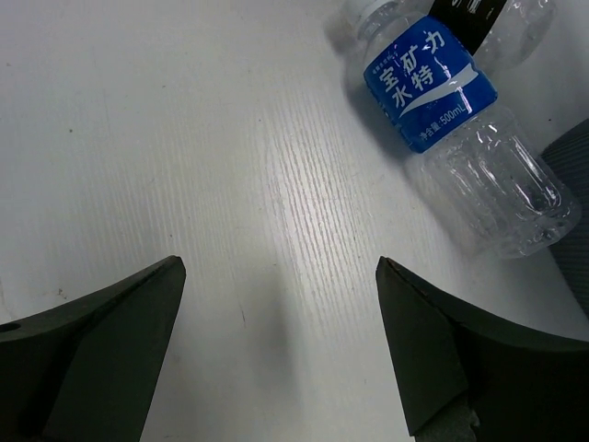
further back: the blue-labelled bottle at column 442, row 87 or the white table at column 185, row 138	The white table.
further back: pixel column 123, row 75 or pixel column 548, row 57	Pixel column 548, row 57.
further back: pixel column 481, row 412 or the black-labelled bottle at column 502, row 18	The black-labelled bottle at column 502, row 18.
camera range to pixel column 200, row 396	240 mm.
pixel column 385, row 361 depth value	260 mm.
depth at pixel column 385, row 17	237 mm.
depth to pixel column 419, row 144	242 mm.
